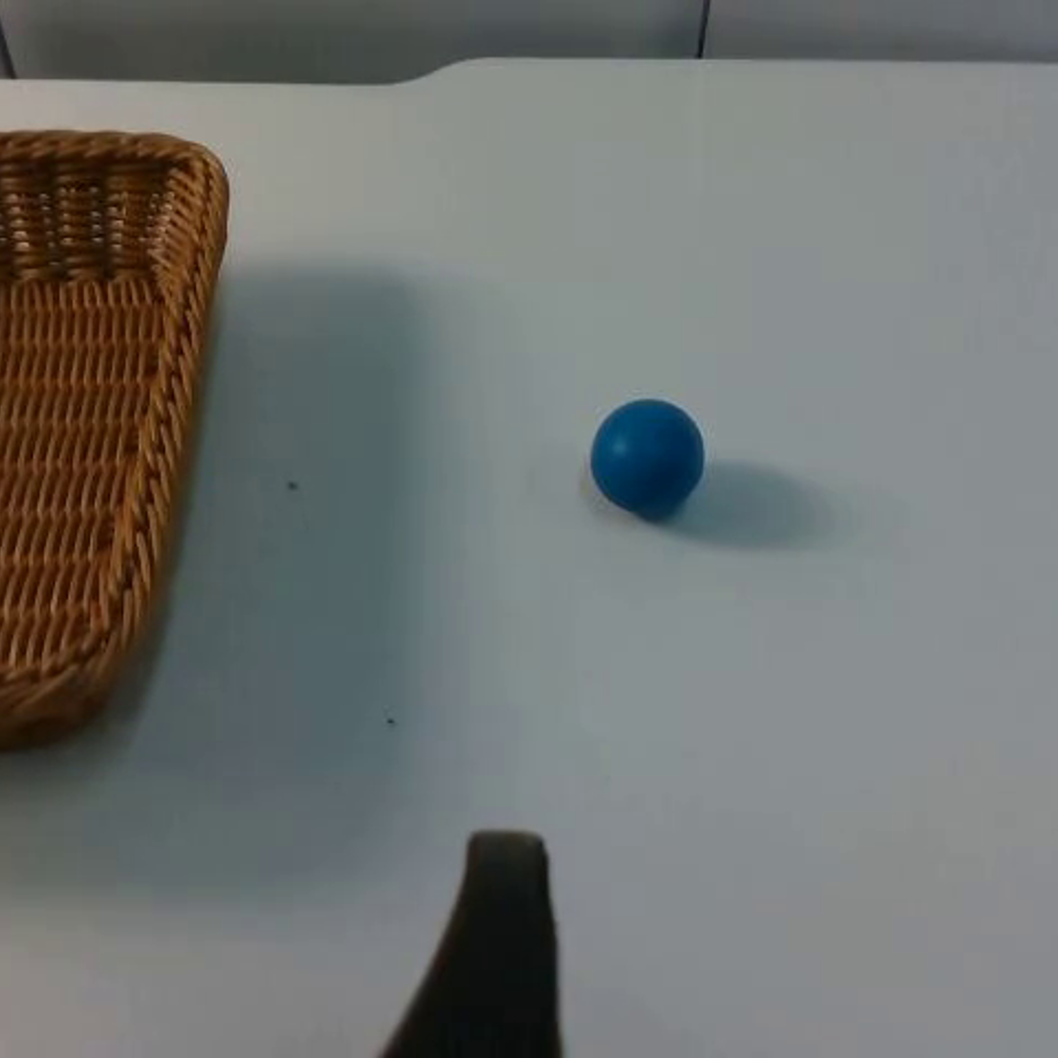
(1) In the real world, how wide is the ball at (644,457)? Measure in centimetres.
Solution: Probably around 4.2 cm.
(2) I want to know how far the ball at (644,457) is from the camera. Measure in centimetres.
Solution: The ball at (644,457) sits about 49.6 cm away.
